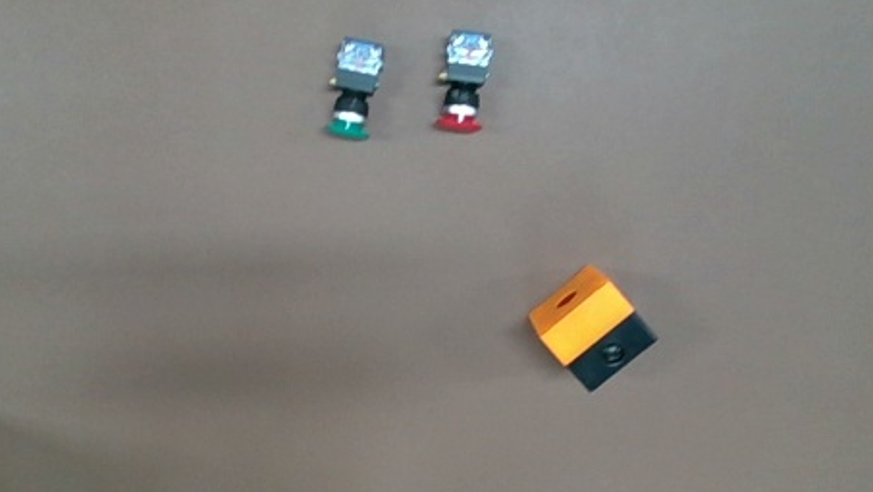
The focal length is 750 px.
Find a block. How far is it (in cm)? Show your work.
Pixel: (588, 325)
Edge pixels: (560, 290), (623, 367)
Apparent size = √((623 − 560)² + (367 − 290)²) = 99 px
Real size ≈ 8.5 cm
Depth = focal length × real size / apparent size = 750 × 8.5 / 99 = 64.4 cm
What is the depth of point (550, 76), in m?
0.63
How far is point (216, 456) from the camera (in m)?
0.72
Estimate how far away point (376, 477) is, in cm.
71.9
